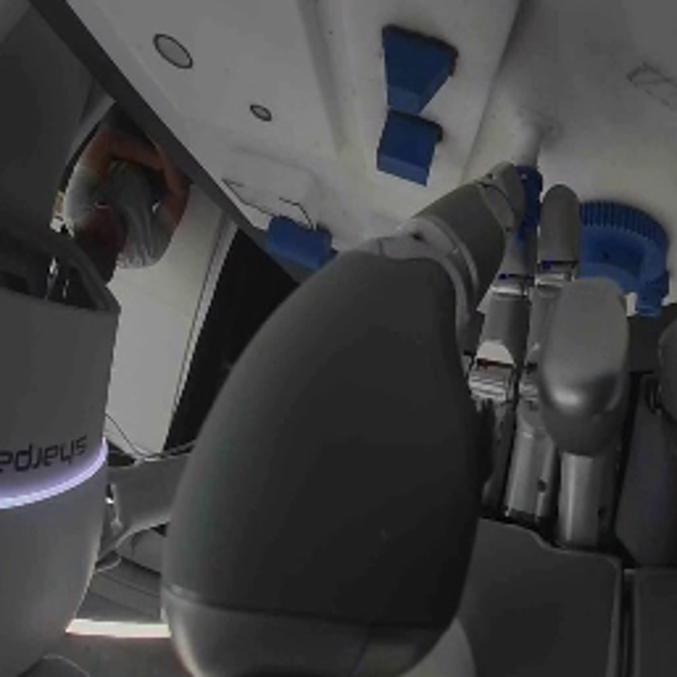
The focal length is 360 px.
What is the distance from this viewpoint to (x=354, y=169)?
195 mm

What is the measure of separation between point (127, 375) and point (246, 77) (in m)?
1.674

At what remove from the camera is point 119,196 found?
1210 mm

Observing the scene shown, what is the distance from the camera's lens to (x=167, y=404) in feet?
5.198

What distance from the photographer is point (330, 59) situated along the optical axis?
12.5 cm

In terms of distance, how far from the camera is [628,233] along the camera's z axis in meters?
0.108

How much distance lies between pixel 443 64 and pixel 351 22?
3.2 centimetres

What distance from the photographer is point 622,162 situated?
0.307 feet

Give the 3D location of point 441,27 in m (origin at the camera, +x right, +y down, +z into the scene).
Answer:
(0.025, -0.069, 0.082)

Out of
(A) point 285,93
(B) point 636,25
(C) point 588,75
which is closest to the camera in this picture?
(B) point 636,25

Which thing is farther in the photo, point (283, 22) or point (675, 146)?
point (283, 22)

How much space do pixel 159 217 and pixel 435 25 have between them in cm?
152.2

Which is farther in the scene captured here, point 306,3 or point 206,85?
point 206,85

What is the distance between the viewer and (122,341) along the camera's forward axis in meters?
1.505

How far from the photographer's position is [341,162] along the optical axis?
19.5cm

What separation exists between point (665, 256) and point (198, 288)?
5.430ft

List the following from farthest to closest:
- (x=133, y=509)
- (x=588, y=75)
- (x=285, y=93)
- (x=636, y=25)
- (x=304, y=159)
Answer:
(x=133, y=509)
(x=304, y=159)
(x=285, y=93)
(x=588, y=75)
(x=636, y=25)

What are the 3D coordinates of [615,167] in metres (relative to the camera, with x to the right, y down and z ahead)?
(0.098, -0.050, 0.098)

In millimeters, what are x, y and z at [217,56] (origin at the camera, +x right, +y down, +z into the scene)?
(-59, -96, 139)

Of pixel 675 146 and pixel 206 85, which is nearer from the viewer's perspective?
pixel 675 146

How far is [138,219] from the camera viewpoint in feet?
4.155

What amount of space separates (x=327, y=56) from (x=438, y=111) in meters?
0.048

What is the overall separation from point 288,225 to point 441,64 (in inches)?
9.59
